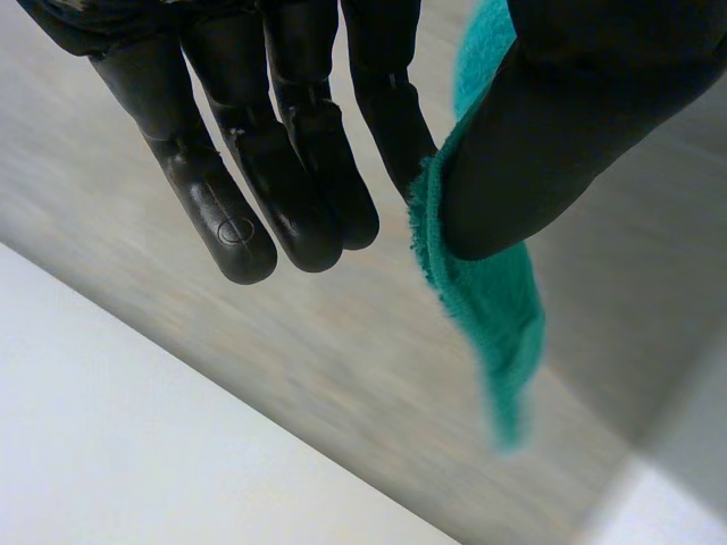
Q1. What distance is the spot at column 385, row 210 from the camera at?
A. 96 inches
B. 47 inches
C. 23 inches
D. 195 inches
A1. C

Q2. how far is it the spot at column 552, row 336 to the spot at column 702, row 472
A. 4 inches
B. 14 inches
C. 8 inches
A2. C

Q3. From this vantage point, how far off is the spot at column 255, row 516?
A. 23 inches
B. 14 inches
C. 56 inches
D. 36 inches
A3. A

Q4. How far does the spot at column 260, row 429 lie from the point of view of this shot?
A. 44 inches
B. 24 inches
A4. B

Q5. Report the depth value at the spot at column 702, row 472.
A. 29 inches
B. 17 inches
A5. B

